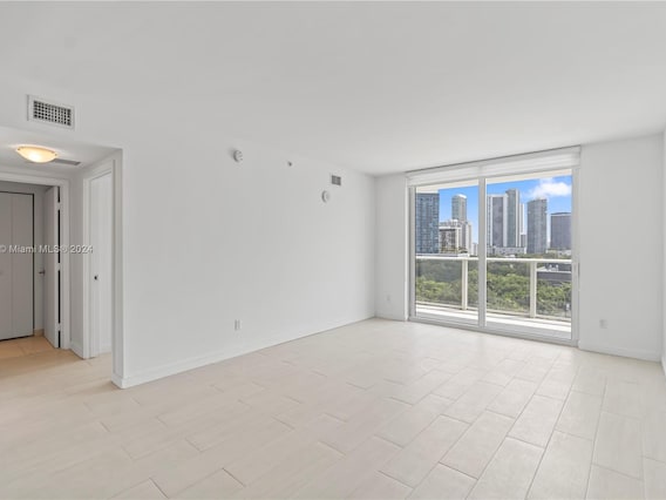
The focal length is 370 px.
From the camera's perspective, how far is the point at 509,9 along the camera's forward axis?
6.48 ft

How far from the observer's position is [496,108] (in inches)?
133

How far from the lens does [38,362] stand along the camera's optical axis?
3938 mm

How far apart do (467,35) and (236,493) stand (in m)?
2.86

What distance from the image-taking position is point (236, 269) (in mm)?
4256

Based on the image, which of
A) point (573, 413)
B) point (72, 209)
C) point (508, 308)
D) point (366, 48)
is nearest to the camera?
point (366, 48)

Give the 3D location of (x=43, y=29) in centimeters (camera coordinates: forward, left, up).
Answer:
(209, 169, 129)

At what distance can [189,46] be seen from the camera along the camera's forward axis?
7.46 ft

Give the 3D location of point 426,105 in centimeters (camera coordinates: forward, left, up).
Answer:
(327, -81, 127)

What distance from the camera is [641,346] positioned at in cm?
431

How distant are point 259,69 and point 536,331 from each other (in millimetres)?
4845

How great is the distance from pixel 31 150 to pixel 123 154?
0.73m

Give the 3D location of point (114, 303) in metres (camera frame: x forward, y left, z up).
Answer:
(3.38, 2.06, -0.50)

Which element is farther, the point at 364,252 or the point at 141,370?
the point at 364,252

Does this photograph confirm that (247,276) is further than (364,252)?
No

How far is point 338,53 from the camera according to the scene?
2365 millimetres

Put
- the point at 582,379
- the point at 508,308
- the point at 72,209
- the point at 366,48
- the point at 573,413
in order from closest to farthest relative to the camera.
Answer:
the point at 366,48 < the point at 573,413 < the point at 582,379 < the point at 72,209 < the point at 508,308

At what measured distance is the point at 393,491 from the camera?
1.96 meters

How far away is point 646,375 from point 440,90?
347 cm

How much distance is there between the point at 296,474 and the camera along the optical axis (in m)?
2.08

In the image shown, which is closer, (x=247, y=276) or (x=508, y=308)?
(x=247, y=276)

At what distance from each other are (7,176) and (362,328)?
4863 millimetres

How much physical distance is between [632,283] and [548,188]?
4.97 feet
